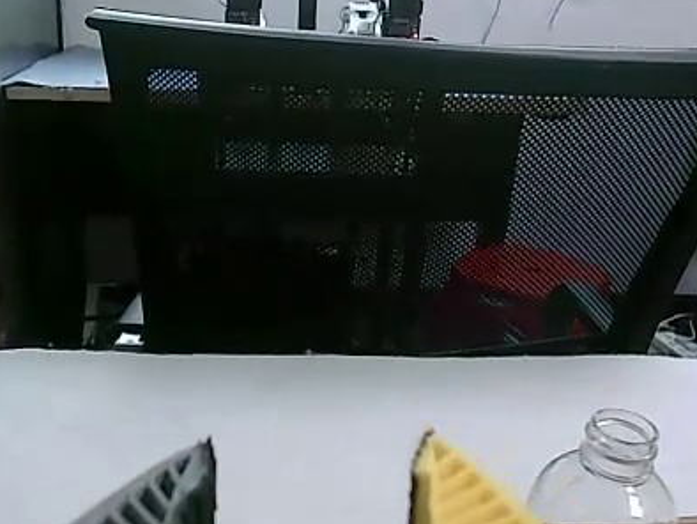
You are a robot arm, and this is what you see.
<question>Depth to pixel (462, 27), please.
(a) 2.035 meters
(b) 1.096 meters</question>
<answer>a</answer>
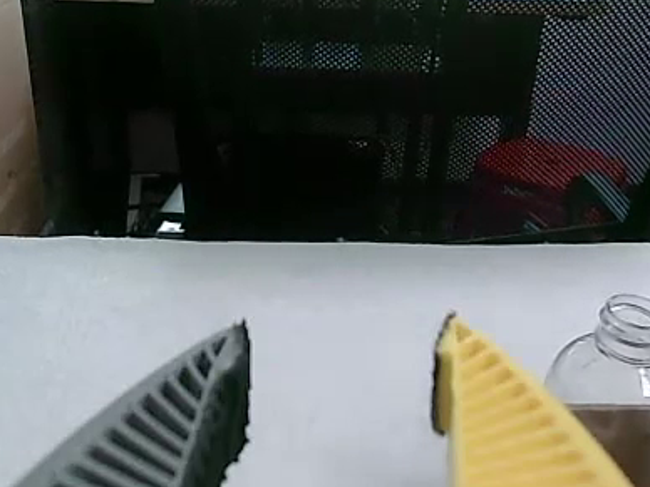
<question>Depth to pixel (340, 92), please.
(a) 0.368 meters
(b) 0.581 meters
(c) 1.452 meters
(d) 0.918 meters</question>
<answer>b</answer>
